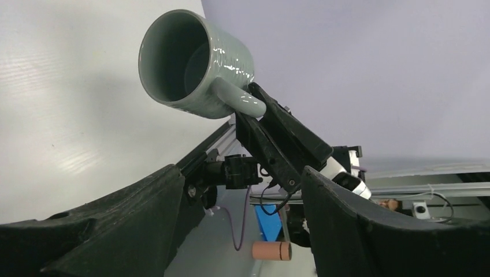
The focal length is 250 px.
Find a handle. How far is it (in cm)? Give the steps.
Location: (238, 99)
Opposite edges: (211, 84), (263, 114)
Apparent span = √((263 - 211)² + (114 - 84)²) = 60 px
Real span ≈ 5.5 cm
Depth = focal length · real span / apparent span = 250 · 5.5 / 60 = 22.9 cm
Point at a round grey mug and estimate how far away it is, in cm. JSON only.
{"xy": [196, 62], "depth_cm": 28.7}
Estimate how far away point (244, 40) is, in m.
0.812
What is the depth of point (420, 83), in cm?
76.2
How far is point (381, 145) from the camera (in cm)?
87.2
